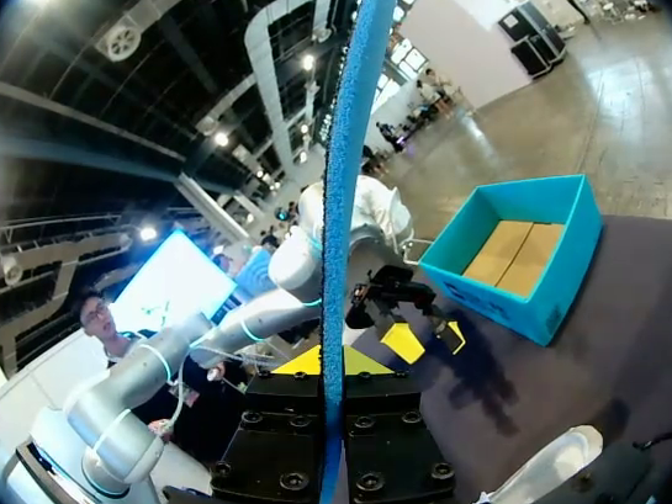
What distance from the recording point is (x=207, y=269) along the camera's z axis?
1.726 m

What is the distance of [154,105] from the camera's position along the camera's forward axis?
366.5cm

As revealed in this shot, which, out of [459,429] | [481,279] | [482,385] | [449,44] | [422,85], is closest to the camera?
[459,429]

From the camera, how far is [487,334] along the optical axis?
46.7 centimetres

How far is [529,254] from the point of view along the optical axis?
0.497 metres

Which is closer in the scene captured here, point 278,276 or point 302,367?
point 302,367

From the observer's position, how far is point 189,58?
3.365 meters

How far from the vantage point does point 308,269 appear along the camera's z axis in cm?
45.2

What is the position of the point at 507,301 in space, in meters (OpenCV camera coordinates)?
(0.272, 0.078, 0.342)

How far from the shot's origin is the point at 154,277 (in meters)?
1.530

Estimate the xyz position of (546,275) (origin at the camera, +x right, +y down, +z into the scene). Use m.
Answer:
(0.315, 0.035, 0.293)

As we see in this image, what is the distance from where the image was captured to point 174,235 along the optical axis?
1.640 metres

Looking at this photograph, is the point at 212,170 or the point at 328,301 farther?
the point at 212,170

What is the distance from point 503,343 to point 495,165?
2988mm

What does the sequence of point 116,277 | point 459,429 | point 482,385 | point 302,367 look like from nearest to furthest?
1. point 302,367
2. point 459,429
3. point 482,385
4. point 116,277

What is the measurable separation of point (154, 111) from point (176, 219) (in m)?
3.239

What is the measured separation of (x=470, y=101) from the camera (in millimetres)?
4809

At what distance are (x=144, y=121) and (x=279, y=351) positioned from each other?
524.5 cm

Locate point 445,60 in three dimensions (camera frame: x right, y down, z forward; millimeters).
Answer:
(2491, -4320, 4311)

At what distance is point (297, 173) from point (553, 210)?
7604 millimetres

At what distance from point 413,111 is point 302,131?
11.191 ft

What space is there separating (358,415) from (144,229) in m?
7.166

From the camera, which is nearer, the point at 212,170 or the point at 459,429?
the point at 459,429
